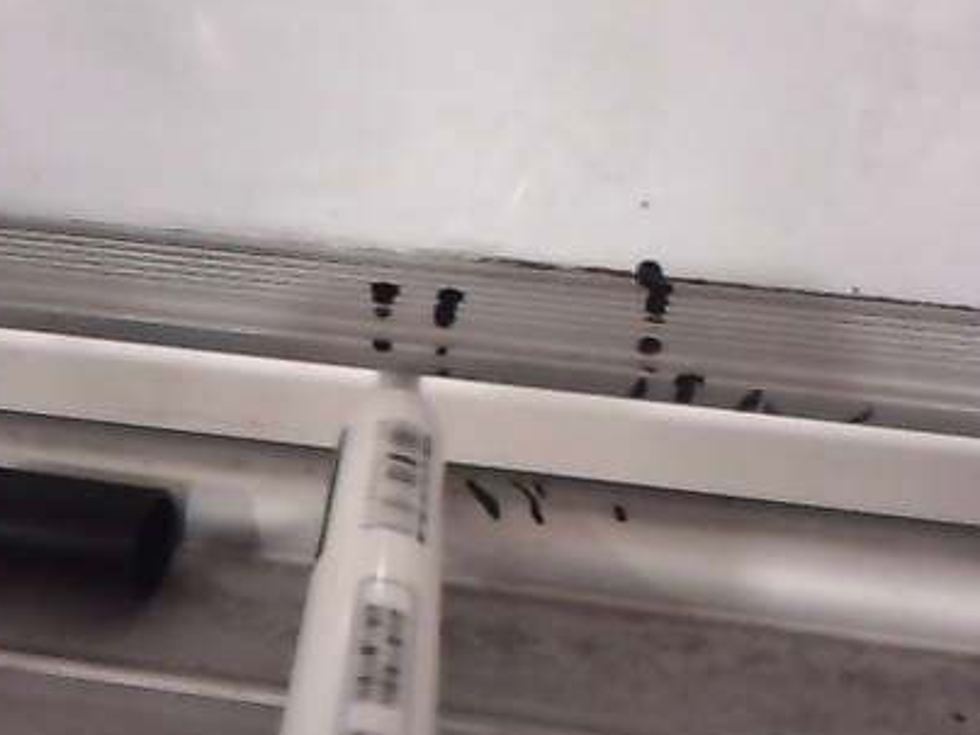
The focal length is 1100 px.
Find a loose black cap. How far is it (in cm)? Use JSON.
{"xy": [49, 524], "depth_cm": 14.6}
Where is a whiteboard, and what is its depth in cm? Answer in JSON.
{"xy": [436, 18], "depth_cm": 13.1}
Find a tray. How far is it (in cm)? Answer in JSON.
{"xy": [874, 604], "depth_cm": 14.5}
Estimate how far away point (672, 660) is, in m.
0.14
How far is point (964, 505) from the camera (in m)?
0.15
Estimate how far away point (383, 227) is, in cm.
14.9
